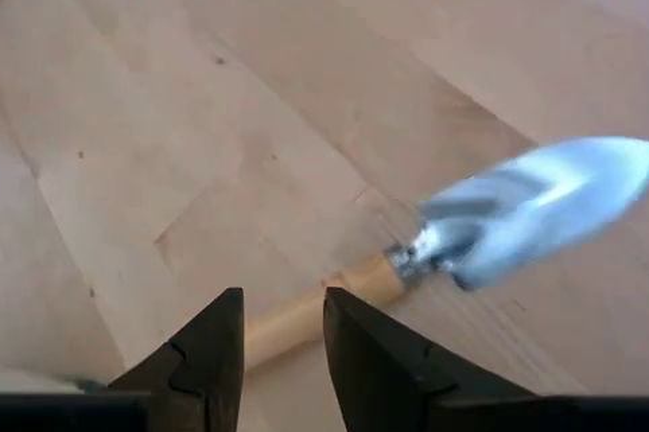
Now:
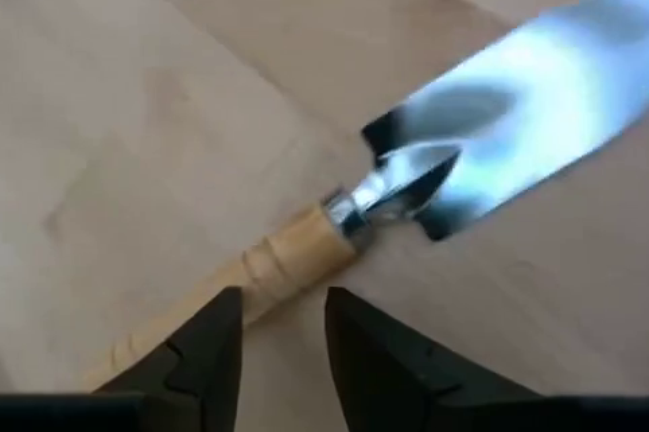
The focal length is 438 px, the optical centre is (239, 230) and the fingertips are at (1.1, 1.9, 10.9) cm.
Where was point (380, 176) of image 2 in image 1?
[429, 238]
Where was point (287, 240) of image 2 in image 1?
[356, 275]
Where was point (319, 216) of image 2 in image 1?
[382, 260]
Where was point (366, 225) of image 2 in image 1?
[416, 271]
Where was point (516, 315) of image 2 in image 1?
[516, 347]
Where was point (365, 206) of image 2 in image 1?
[416, 258]
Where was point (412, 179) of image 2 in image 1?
[448, 244]
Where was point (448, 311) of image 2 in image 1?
[470, 340]
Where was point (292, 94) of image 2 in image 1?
[361, 168]
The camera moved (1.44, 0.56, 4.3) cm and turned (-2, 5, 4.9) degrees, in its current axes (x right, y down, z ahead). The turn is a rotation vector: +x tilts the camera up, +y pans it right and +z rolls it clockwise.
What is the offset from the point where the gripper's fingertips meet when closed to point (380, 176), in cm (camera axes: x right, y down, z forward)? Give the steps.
In image 1: (429, 238)
Lens distortion: small
With the camera's turn undone = (429, 238) rotated by (2, -5, -4.9) degrees = (385, 209)
Shift in y = 209 - 176 = 33 px
Pixels from centre = 209 - 230 = -21 px
Depth = (focal length × move down - pixels from centre × move ahead) / shift = (438 × 0.56 - (-21) × 4.3) / 33 = (245.28 - (-90.3)) / 33 = 335.58 / 33 = 10.2 cm
Right of the camera = (x - centre x) × depth / focal length = (380 - 239) × 10.2 / 438 = 3.3 cm
Down from the camera = (y - centre y) × depth / focal length = (176 - 230) × 10.2 / 438 = -1.3 cm
Offset = (right, down, depth) - fingertips = (3.3, -1.3, 10.2) - (1.1, 1.9, 10.9) = (2.2, -3.2, -0.7) cm
Would the fingertips close on that exact spot? no
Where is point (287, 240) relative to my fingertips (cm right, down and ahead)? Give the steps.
In image 1: (356, 275)
Lens distortion: small
With the camera's turn undone = (356, 275) rotated by (2, -5, -4.9) degrees = (318, 251)
Shift in x = 318 - 287 = 31 px
Pixels from centre = 318 - 239 = 79 px
Depth = (focal length × move right - pixels from centre × move ahead) / shift = (438 × 1.44 - 79 × 4.3) / 31 = (630.72 - 339.7) / 31 = 291.02 / 31 = 9.4 cm
Right of the camera = (x - centre x) × depth / focal length = (287 - 239) × 9.4 / 438 = 1.0 cm
Down from the camera = (y - centre y) × depth / focal length = (240 - 230) × 9.4 / 438 = 0.2 cm
Offset = (right, down, depth) - fingertips = (1.0, 0.2, 9.4) - (1.1, 1.9, 10.9) = (-0.1, -1.7, -1.5) cm
Would the fingertips close on that exact spot? no
